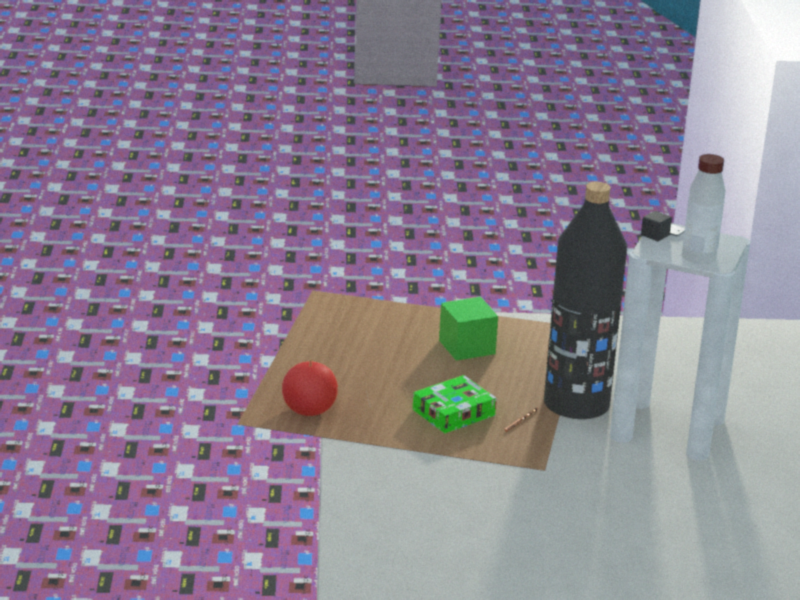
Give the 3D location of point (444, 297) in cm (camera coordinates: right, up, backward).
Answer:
(11.1, 0.6, -463.0)

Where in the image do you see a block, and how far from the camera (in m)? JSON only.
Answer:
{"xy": [468, 328], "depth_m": 2.504}

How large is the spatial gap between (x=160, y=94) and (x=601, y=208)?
364.3 cm

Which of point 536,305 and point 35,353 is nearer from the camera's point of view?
point 35,353

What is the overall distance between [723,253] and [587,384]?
25.5cm

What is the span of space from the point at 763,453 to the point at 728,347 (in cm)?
14.1

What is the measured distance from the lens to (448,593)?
2.06m

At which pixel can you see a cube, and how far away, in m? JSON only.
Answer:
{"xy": [656, 226], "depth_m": 2.269}

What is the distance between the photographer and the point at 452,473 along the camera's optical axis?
7.462ft

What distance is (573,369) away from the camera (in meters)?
2.37

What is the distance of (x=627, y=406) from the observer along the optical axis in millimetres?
2330

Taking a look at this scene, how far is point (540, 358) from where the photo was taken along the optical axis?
8.321ft

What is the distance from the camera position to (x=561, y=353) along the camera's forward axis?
2366mm

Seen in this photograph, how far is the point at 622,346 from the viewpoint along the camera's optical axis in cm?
229.7

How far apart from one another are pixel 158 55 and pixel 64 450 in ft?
7.87

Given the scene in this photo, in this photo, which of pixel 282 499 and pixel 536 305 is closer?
pixel 282 499

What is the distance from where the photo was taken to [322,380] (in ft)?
7.70

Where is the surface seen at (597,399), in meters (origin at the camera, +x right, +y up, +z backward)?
(0.255, -0.129, -2.391)

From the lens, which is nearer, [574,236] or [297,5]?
[574,236]
